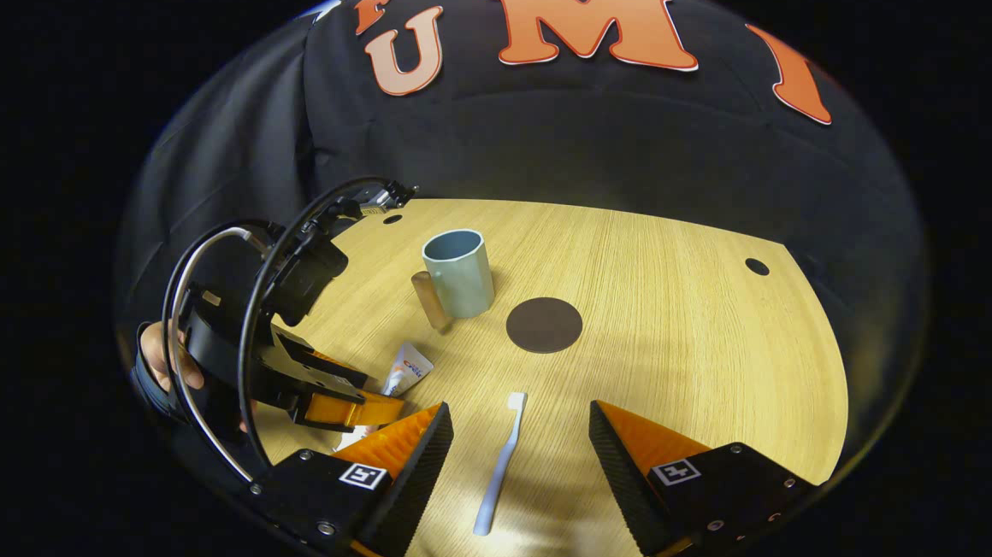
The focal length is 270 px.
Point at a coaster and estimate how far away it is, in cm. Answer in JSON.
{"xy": [545, 324], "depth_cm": 29.8}
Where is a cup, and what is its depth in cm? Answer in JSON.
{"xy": [457, 273], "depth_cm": 27.4}
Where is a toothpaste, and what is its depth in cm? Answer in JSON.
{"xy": [406, 370], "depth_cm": 24.6}
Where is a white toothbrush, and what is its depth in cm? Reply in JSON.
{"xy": [500, 462], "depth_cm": 17.9}
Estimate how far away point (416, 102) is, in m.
0.50
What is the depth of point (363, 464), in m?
0.07
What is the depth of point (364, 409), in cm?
15.9
